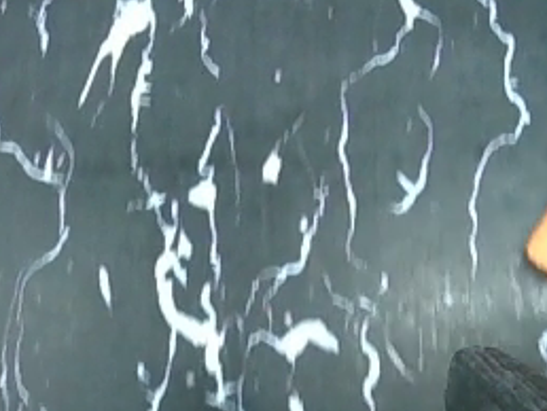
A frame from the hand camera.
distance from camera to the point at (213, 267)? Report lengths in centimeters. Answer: 23.2 centimeters
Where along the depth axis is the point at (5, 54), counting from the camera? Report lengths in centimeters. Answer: 26.5 centimeters
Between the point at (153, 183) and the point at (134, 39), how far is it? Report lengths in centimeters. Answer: 4.5 centimeters
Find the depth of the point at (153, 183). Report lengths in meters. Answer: 0.242 meters
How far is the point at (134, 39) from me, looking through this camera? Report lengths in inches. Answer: 9.9 inches
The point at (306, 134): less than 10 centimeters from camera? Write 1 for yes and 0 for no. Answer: 0
